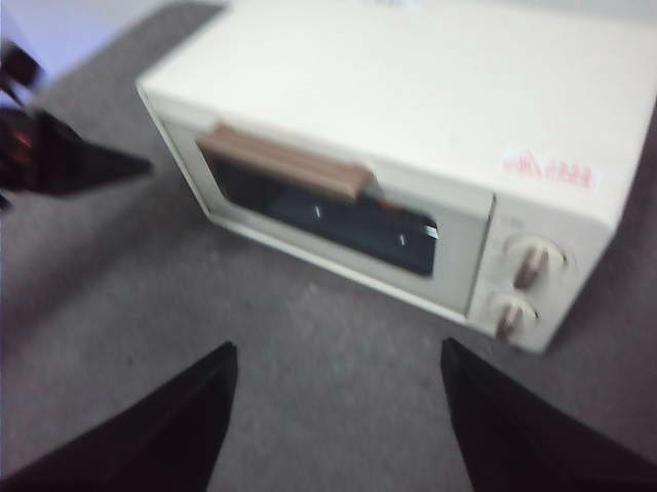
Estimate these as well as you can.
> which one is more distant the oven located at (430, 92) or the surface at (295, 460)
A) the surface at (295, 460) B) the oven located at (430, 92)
A
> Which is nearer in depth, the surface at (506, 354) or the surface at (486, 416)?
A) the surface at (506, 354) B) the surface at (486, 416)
B
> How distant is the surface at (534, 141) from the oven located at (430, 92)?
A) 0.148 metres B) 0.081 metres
B
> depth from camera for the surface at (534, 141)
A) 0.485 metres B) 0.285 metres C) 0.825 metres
B
